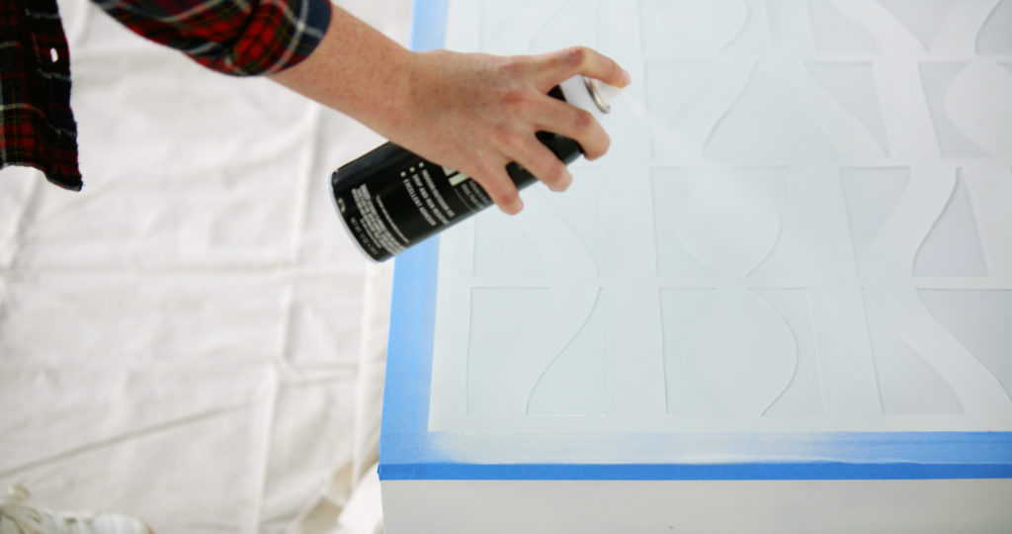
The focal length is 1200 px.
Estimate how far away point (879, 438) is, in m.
0.816
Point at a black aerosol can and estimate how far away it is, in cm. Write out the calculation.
Position in the image: (433, 190)
Edge pixels: (344, 223), (616, 92)
Size in the image = sqrt((616 - 344)**2 + (223 - 92)**2) = 302 px
Actual size ~ 18.5 cm
Depth = focal length * actual size / size in the image = 1200 * 18.5 / 302 = 73.5 cm
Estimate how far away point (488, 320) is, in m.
0.878
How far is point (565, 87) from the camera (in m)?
0.697
